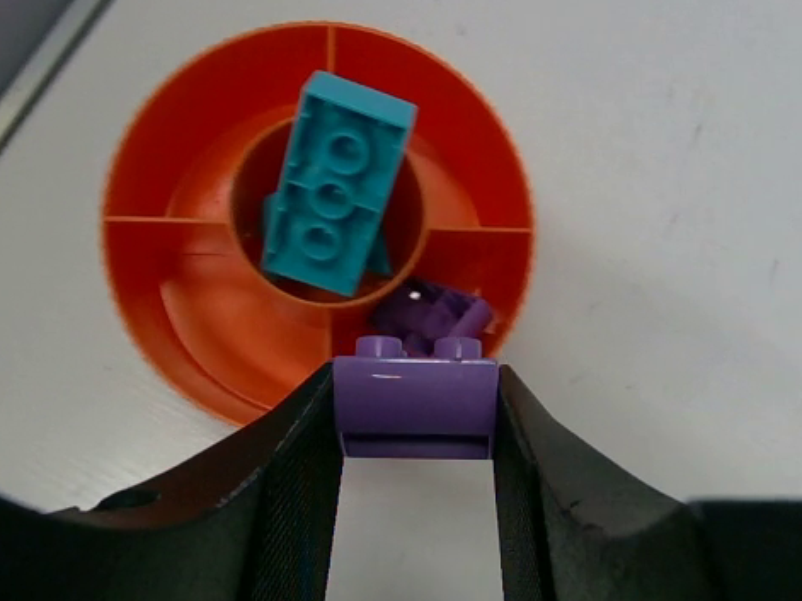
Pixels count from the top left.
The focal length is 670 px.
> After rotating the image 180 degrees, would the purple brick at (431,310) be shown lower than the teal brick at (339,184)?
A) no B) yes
A) no
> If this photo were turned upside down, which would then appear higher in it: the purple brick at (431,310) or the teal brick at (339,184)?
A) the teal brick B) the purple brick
B) the purple brick
